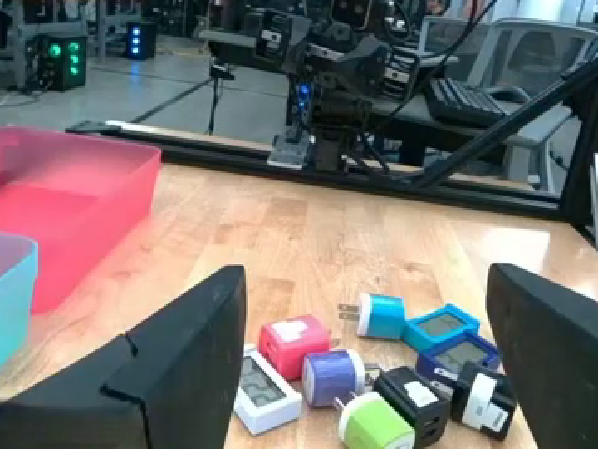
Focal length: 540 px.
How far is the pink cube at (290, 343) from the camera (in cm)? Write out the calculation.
Physical span ≈ 4.5 cm
Edge pixels: (271, 363), (316, 317)
Span in the image = sqrt((316 - 271)^2 + (363 - 317)^2) = 64 px
Distance from the camera = focal length * physical span / span in the image = 540 * 4.5 / 64 = 38.0 cm
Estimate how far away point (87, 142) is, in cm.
60.8
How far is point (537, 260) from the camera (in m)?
0.62
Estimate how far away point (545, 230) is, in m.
0.72
